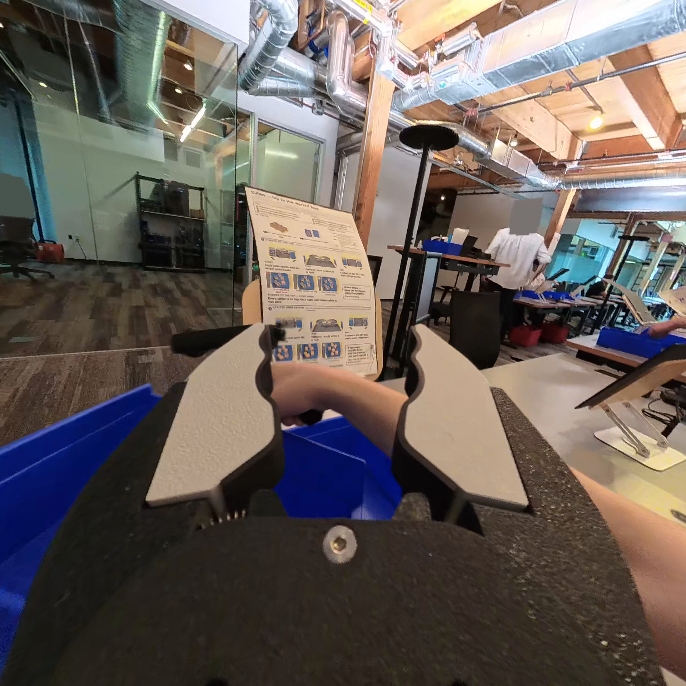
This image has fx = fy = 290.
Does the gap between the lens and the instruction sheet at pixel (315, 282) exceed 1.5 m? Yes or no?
no

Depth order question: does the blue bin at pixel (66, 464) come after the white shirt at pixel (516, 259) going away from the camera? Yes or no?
no

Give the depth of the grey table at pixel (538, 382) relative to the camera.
Depth: 1.31 m.

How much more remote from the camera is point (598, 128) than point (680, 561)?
4.25 m more distance.

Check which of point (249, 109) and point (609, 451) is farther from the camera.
Point (249, 109), it's more distant.

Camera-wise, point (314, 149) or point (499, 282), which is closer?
That's point (499, 282).

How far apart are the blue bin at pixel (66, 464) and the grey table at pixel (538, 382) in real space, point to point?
It comes to 1.55 m.

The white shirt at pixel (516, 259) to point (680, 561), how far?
Looks like 3.61 m.

